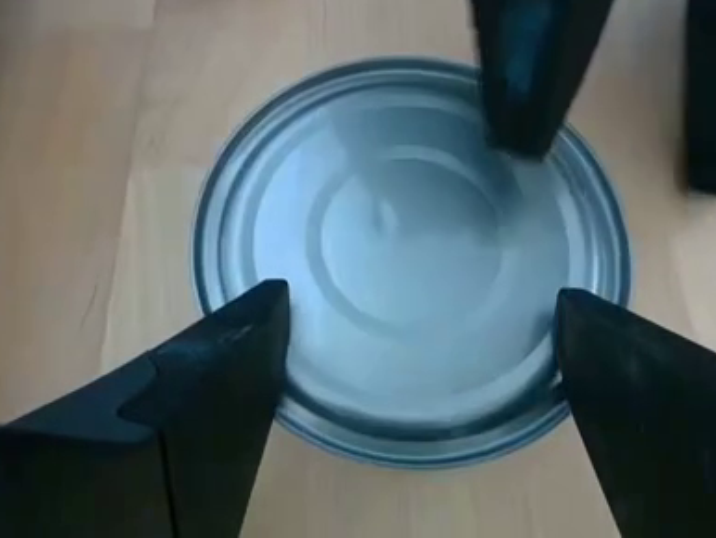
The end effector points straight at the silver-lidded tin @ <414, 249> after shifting 0.001 m to the left and 0.012 m up.
